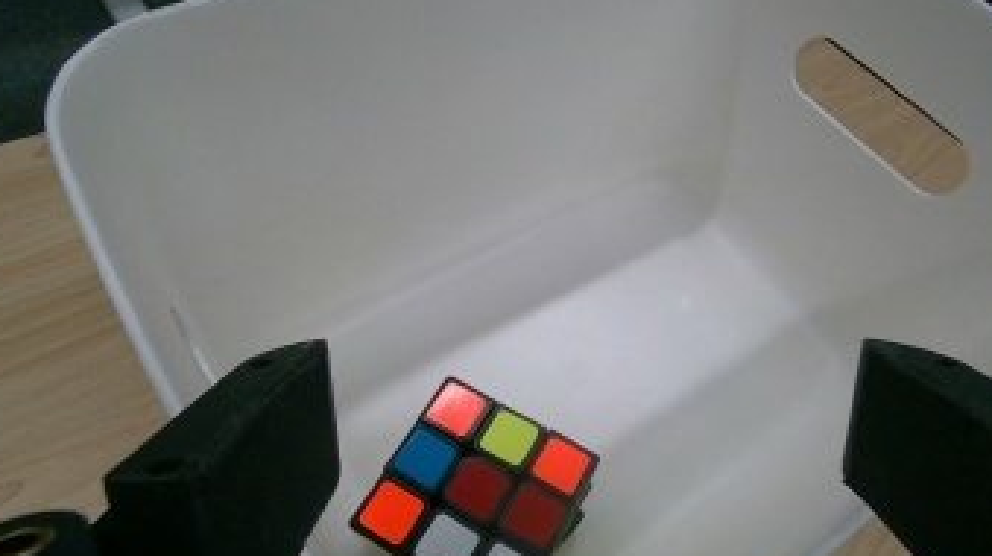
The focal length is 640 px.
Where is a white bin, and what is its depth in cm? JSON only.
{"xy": [519, 185], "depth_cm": 28.7}
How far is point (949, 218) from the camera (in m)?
0.238
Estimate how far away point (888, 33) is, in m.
0.229
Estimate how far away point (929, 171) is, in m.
0.386
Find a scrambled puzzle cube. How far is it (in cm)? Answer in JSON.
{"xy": [472, 504], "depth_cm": 18.9}
